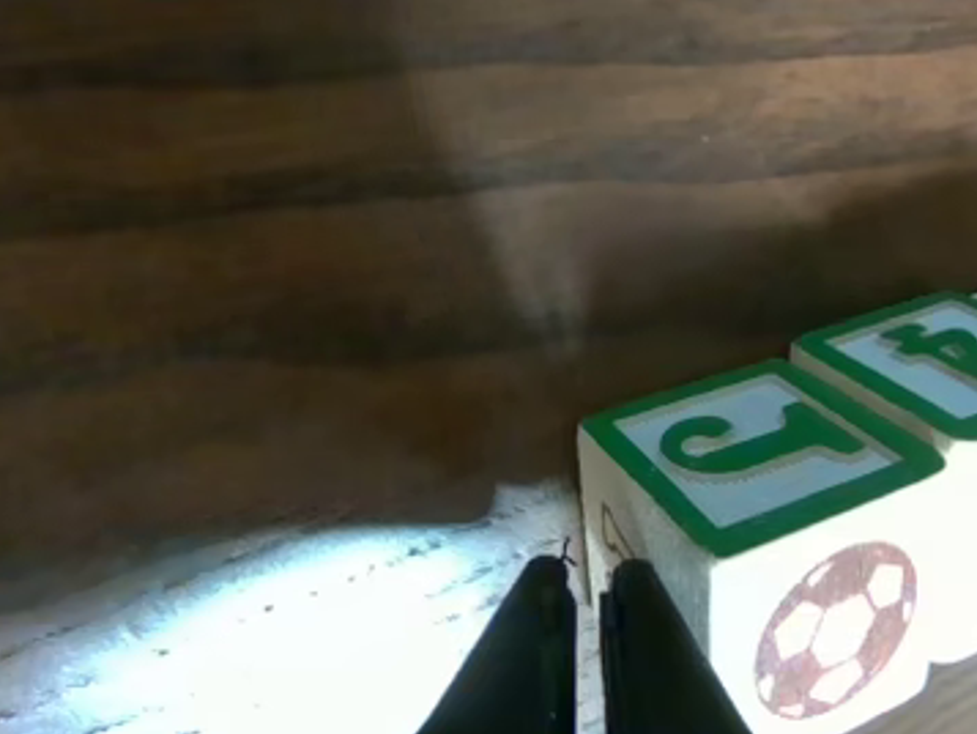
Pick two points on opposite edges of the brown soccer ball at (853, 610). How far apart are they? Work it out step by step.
True span ≈ 2.0 cm
Edges: (766, 707), (904, 555)
Span in the image = √((904 - 766)² + (707 - 555)²) = 205 px
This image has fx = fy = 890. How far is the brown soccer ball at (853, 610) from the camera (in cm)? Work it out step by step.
Depth = focal length × true span / span in the image = 890 × 2.0 / 205 = 8.7 cm
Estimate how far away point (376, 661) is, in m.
0.102
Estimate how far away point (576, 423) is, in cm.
10.4
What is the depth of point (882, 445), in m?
0.093
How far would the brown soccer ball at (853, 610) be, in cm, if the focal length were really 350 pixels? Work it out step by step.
Depth = focal length × true span / span in the image = 350 × 2.0 / 205 = 3.4 cm
